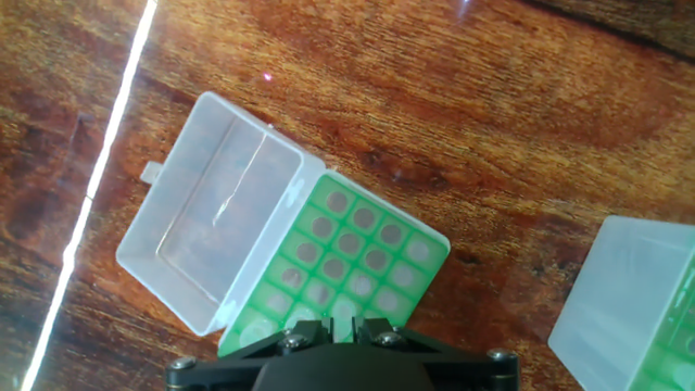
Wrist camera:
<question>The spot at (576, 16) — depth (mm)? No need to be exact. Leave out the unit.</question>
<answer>389</answer>
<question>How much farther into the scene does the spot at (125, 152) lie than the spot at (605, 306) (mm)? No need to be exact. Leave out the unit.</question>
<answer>74</answer>
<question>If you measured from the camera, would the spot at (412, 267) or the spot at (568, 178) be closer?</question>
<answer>spot at (412, 267)</answer>
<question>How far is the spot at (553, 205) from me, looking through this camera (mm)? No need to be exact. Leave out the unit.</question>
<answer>398</answer>
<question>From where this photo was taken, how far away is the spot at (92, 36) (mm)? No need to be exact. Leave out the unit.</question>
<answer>406</answer>
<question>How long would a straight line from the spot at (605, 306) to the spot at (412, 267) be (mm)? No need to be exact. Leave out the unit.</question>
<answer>158</answer>
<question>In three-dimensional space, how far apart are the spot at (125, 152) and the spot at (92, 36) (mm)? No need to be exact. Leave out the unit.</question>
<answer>99</answer>
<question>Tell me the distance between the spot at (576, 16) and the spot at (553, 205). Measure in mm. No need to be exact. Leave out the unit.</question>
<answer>150</answer>
